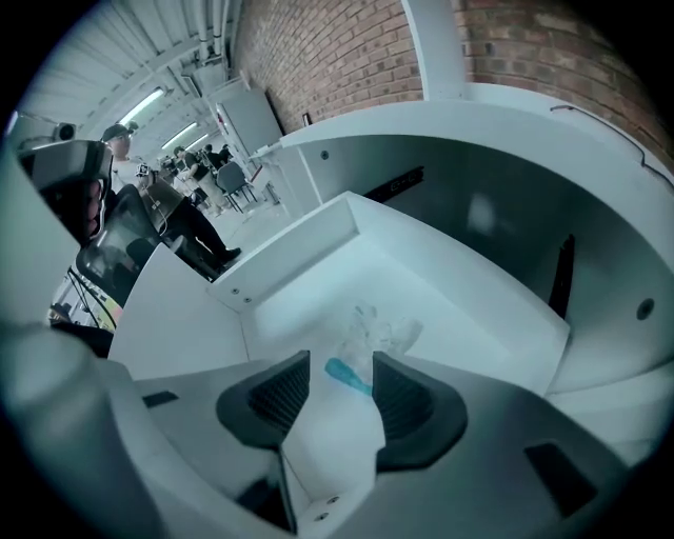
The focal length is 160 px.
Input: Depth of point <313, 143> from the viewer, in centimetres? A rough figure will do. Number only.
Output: 20
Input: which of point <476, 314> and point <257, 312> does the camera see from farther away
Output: point <257, 312>
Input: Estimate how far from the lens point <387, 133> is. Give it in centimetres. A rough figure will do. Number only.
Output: 6
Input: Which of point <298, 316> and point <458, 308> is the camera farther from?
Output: point <298, 316>
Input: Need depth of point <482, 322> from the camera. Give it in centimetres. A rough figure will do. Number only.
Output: 14
